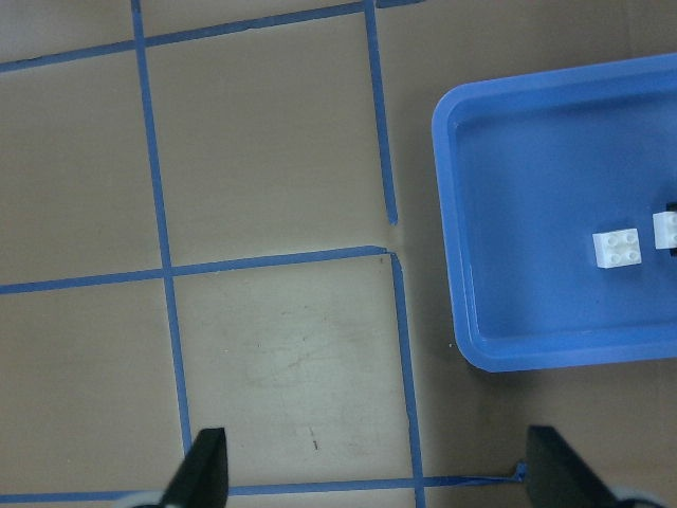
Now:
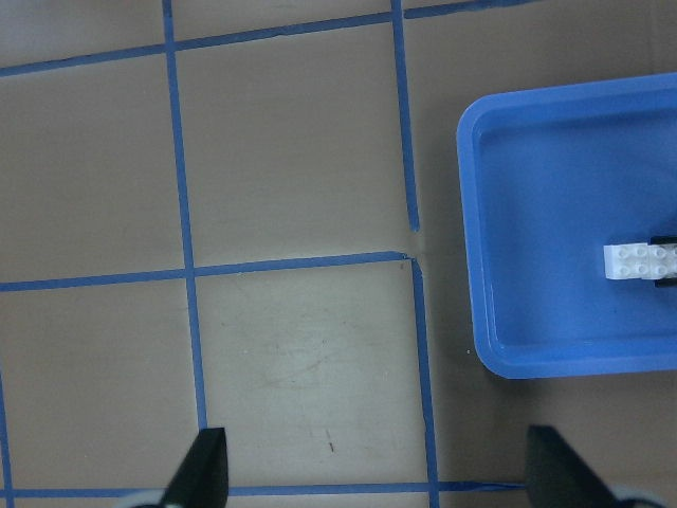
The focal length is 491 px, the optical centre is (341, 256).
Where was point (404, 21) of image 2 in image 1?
[376, 11]
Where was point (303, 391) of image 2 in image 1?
[285, 389]
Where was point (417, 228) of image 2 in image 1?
[395, 221]
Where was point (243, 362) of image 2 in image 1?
[224, 362]
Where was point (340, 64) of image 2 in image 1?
[313, 56]
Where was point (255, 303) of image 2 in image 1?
[234, 301]
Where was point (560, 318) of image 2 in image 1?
[542, 309]
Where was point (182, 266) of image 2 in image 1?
[159, 265]
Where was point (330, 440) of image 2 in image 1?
[314, 438]
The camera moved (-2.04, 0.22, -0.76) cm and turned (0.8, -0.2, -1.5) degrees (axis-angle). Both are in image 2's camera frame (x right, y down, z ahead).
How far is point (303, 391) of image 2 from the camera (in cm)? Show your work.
Same point in image 1: (285, 389)
Lens distortion: small
Corrected for the turn = (285, 389) rotated by (-0.8, 0.2, 1.5) degrees = (283, 395)
Shift in x = 283 - 303 = -20 px
Pixels from centre = 283 - 341 = -58 px
Depth = (focal length · move right - pixels from centre · move ahead) / shift = (491 · (-2.04) - (-58) · (-0.76)) / (-20) = (-1001.64 - 44.08) / (-20) = -1045.72 / (-20) = 52.3 cm
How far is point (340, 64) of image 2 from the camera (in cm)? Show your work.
Same point in image 1: (313, 56)
Lens distortion: small
Corrected for the turn = (313, 56) rotated by (-0.8, 0.2, 1.5) degrees = (320, 63)
Shift in x = 320 - 340 = -20 px
Pixels from centre = 320 - 341 = -21 px
Depth = (focal length · move right - pixels from centre · move ahead) / shift = (491 · (-2.04) - (-21) · (-0.76)) / (-20) = (-1001.64 - 15.96) / (-20) = -1017.6 / (-20) = 50.9 cm
